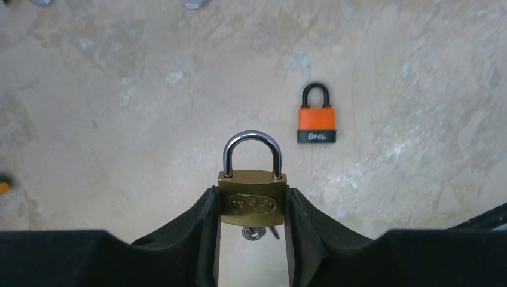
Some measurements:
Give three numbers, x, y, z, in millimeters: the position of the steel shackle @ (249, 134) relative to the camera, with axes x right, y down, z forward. [-5, -6, 130]
